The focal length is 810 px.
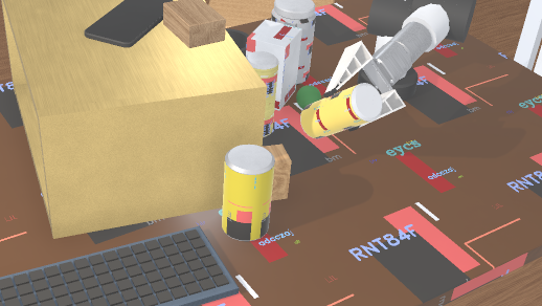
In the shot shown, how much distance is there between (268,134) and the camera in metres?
1.316

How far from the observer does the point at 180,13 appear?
114.9cm

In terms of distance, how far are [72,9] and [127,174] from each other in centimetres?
30.0

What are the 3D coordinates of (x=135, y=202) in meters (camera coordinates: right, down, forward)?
(-0.185, 0.068, 1.098)

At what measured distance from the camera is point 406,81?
1.434 metres

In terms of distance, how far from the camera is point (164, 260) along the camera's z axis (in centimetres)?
103.8

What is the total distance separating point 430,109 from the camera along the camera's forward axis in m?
1.429

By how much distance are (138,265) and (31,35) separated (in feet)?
1.205

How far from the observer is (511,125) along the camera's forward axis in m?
1.406

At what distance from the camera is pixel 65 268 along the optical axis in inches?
39.85

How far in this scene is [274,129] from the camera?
1.340 meters

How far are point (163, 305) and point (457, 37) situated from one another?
62.8 cm

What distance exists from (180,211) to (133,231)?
0.073m

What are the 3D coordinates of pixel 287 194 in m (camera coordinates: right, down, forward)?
(0.024, 0.061, 1.186)

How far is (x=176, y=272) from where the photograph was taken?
1.025 metres

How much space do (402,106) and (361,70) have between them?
281 mm

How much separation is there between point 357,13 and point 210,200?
73.9cm

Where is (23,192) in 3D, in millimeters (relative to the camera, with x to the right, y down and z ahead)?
(-356, 56, 1157)
